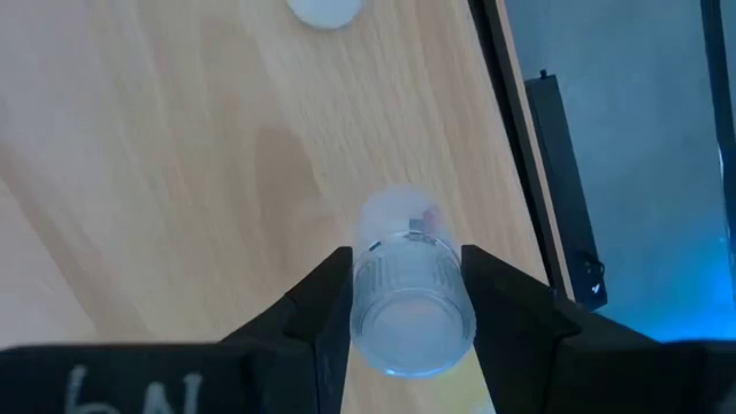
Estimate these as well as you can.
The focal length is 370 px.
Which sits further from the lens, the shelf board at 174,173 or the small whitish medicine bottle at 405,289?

shelf board

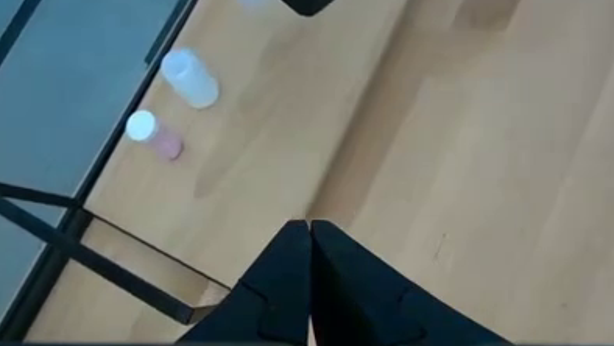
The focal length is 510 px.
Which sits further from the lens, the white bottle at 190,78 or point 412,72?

point 412,72

